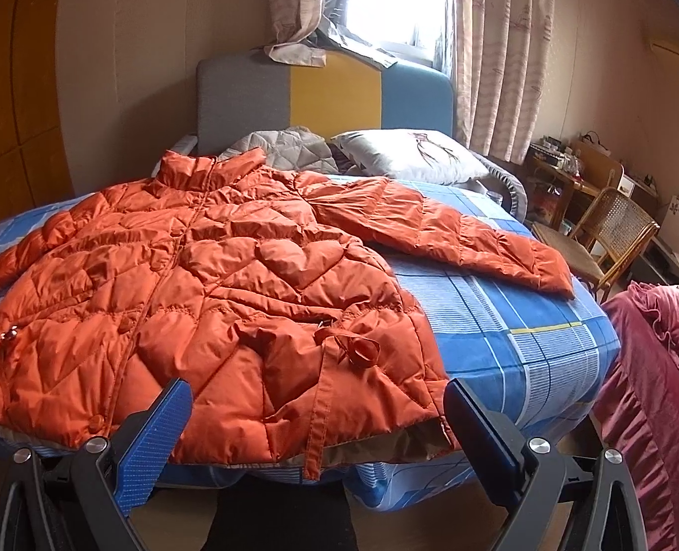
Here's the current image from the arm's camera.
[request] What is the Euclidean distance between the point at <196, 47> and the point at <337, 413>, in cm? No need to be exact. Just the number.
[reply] 158
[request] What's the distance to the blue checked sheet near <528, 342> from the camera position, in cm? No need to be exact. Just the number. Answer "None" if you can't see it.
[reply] 29
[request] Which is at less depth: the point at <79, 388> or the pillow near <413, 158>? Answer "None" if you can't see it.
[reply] point at <79, 388>
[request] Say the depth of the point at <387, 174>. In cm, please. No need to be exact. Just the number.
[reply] 85
